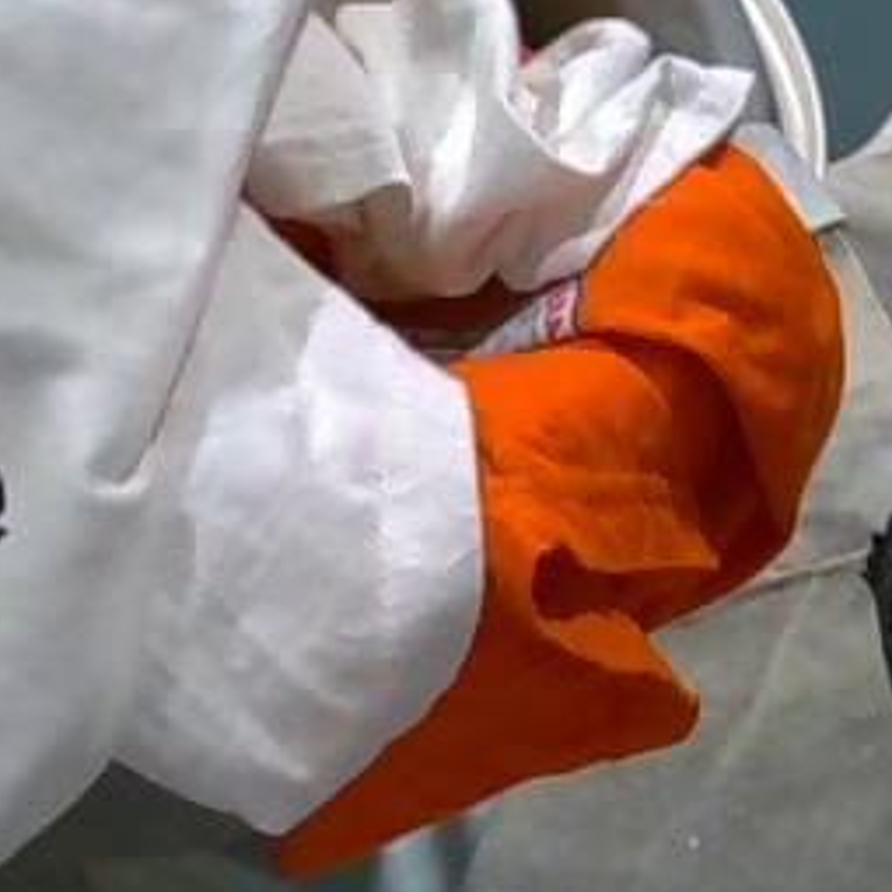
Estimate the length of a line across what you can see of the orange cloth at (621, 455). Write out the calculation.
Physical size ≈ 15.4 cm
Edge pixels: (495, 793), (735, 150)
Size in the image = √((735 − 495)² + (793 − 150)²) = 686 px
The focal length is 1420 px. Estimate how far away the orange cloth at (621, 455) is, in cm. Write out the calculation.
Distance from the camera = focal length × physical size ÷ size in the image = 1420 × 15.4 ÷ 686 = 31.9 cm
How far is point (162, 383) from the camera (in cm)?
25.2
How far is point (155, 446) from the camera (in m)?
0.25
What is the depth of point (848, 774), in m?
0.90
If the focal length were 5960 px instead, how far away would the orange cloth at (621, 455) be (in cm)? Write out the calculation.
Distance from the camera = focal length × physical size ÷ size in the image = 5960 × 15.4 ÷ 686 = 133.8 cm
